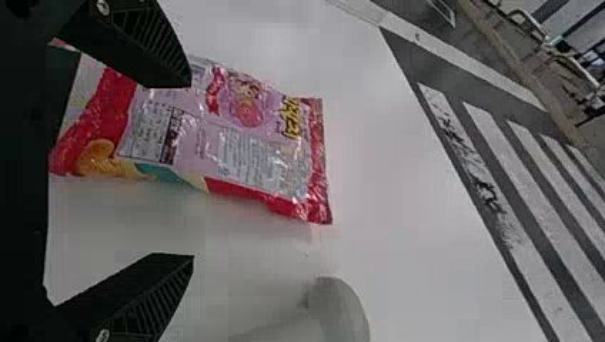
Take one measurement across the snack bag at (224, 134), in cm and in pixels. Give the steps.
Real size ≈ 24.8 cm
Edge pixels: (68, 105), (324, 153)
Size in the image = √((324 - 68)² + (153 - 105)²) = 260 px
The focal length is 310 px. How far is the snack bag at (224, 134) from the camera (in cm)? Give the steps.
Depth = focal length × real size / size in the image = 310 × 24.8 / 260 = 29.6 cm
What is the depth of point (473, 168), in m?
2.488
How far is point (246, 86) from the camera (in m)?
0.326
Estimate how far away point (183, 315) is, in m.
0.230
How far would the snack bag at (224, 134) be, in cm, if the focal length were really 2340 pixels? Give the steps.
Depth = focal length × real size / size in the image = 2340 × 24.8 / 260 = 223.2 cm
